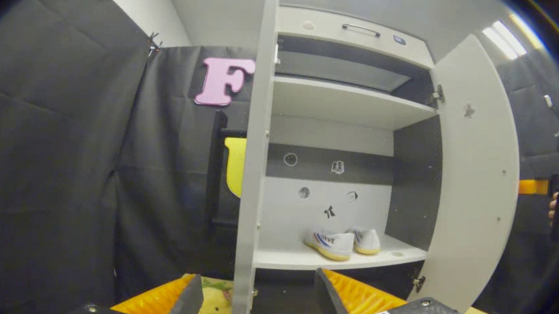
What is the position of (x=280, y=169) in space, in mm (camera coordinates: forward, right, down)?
(755, 3, 48)

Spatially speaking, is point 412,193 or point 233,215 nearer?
point 412,193

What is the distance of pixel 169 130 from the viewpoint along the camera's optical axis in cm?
95.0

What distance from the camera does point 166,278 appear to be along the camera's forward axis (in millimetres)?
813

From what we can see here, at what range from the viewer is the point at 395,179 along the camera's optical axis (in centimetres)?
75.3

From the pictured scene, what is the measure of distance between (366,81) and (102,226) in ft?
4.445

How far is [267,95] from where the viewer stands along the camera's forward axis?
180mm

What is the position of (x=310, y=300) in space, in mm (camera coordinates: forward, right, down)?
(554, 121, 530)

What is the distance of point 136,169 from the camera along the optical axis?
0.884 meters

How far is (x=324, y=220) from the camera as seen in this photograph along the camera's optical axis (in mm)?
739

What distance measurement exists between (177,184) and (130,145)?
354mm

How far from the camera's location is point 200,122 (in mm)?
969

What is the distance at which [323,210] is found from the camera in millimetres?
744

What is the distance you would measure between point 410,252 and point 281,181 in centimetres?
51.2

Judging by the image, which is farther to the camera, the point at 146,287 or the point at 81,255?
the point at 146,287

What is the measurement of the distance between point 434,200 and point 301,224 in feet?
1.526

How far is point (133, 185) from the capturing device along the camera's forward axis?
2.865 feet

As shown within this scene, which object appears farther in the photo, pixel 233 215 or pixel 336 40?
pixel 233 215

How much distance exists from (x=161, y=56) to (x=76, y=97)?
2.066 feet

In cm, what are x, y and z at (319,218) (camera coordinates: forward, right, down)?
(73.9, 14.8, 24.7)

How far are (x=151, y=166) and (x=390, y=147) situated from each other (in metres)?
1.066
